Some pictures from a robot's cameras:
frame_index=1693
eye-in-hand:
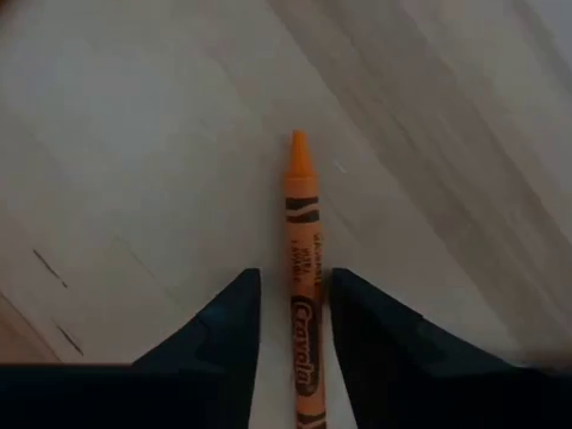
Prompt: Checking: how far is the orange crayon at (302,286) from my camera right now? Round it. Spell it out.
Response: Ten centimetres.

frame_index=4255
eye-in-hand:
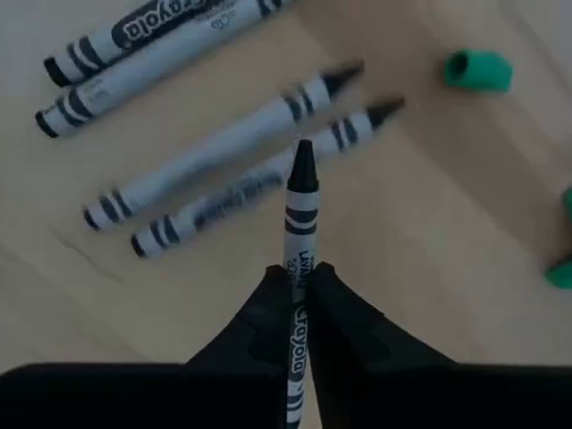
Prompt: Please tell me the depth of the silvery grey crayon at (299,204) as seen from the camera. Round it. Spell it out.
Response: Nine centimetres.

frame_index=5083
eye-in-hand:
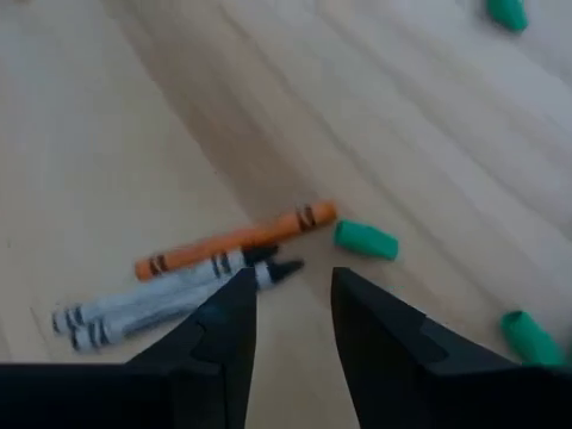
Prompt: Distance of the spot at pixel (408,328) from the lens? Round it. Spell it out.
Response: Seven centimetres.

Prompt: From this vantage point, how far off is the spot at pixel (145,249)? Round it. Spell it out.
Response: Sixteen centimetres.

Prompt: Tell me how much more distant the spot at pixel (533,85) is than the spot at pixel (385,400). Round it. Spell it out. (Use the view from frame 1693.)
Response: Three centimetres.

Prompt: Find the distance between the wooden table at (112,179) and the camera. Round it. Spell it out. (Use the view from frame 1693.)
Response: Ten centimetres.

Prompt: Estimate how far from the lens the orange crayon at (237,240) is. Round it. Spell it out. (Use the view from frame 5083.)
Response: Fifteen centimetres.

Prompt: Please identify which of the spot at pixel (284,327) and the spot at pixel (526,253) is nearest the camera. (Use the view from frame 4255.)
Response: The spot at pixel (284,327).

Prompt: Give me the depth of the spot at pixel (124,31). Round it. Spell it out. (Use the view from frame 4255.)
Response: Ten centimetres.

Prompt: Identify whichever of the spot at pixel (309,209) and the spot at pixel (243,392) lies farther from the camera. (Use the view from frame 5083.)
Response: The spot at pixel (309,209).

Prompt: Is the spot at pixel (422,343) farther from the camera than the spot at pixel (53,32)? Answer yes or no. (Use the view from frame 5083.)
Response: No.

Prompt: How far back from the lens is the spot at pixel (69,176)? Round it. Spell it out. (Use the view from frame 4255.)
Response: Eleven centimetres.

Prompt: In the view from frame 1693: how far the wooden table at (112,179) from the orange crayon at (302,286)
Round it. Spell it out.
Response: Six centimetres.

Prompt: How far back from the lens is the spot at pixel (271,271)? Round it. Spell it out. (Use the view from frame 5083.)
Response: Fifteen centimetres.

